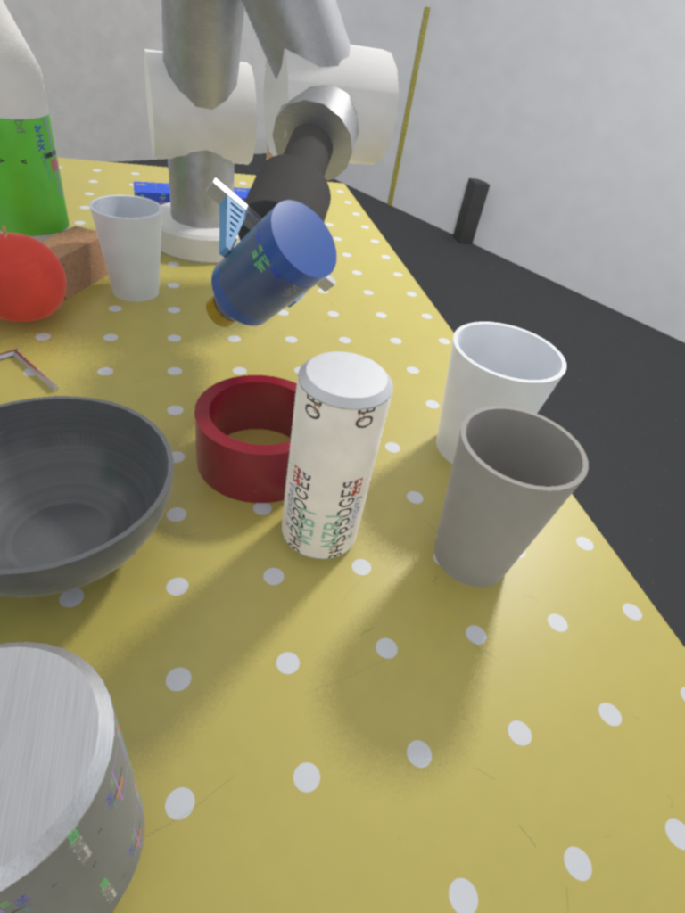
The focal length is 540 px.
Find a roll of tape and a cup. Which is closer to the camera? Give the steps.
Roll of tape: at (236, 458), depth ~ 36.8 cm
Cup: at (129, 243), depth ~ 54.1 cm
Depths: 36.8 < 54.1
Closer to the camera: roll of tape
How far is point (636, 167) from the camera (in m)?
2.47
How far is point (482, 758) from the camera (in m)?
0.28
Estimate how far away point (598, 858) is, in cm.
25.8
